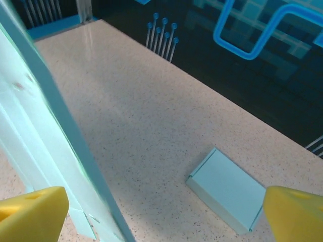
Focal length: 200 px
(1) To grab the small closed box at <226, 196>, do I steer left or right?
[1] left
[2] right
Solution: [2]
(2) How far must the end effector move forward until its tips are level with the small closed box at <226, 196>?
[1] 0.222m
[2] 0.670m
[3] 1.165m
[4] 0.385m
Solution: [1]
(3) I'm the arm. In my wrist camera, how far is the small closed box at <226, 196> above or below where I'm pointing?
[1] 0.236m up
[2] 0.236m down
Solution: [2]
